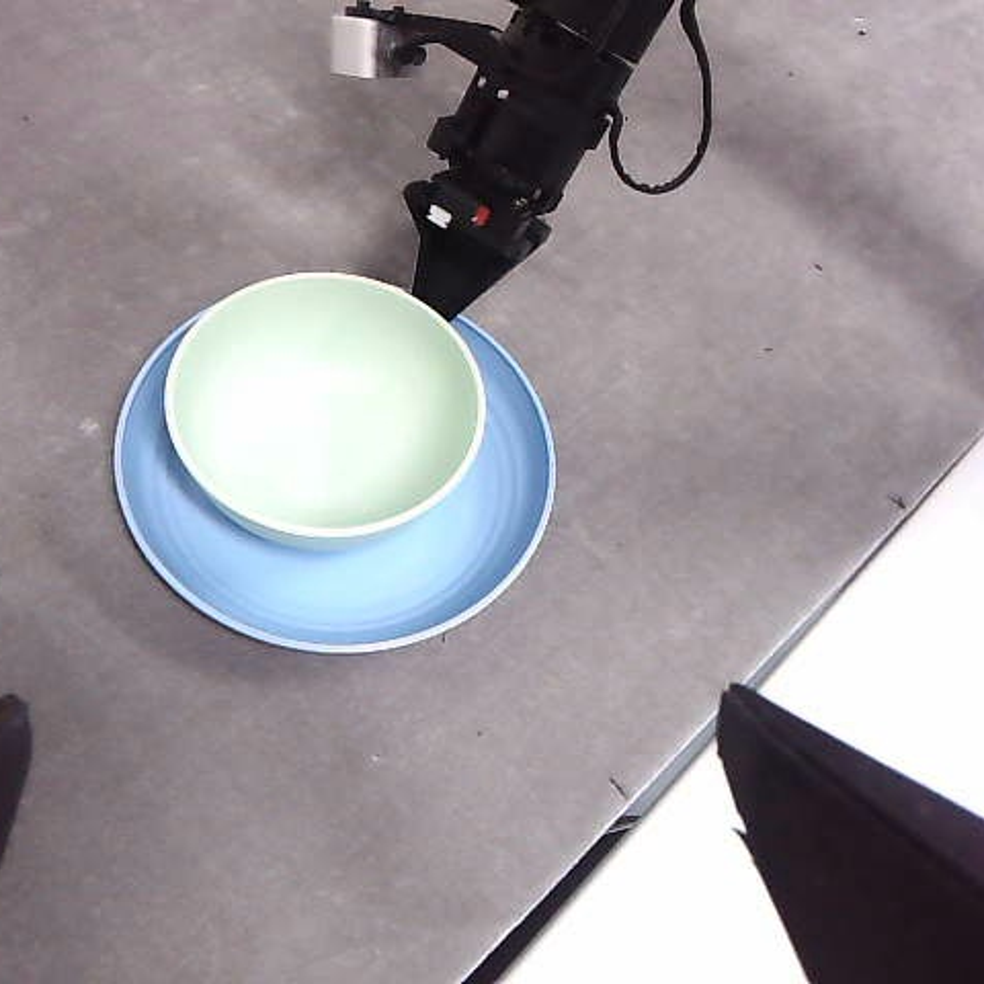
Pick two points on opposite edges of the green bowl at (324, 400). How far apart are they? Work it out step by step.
True size ≈ 13.9 cm
Edge pixels: (190, 472), (457, 338)
Apparent size = sqrt((457 - 190)^2 + (472 - 338)^2) = 299 px
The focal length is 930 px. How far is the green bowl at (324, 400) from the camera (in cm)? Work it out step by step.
Depth = focal length * true size / apparent size = 930 * 13.9 / 299 = 43.2 cm
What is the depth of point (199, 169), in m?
0.543
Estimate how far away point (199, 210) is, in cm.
52.6
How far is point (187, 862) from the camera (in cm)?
35.1
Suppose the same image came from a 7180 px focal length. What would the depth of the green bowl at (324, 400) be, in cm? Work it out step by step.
Depth = focal length * true size / apparent size = 7180 * 13.9 / 299 = 333.8 cm
